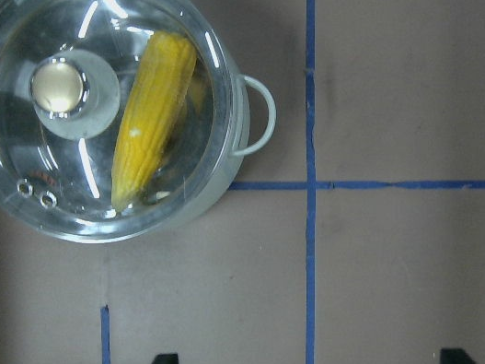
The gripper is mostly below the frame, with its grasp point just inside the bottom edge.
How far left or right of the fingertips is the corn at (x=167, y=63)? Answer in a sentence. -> Taken left-right from the claw, the corn at (x=167, y=63) is located 0.113 metres to the left.
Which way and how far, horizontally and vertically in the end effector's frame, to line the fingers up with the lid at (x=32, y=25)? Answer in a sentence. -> To center the lid at (x=32, y=25) on the tool axis, the gripper moves 0.233 metres to the left and 0.195 metres up.
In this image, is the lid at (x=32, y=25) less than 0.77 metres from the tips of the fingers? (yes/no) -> Yes
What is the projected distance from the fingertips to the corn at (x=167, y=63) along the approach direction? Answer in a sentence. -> For the fingertips to be even with the corn at (x=167, y=63), the arm must advance 0.259 metres.
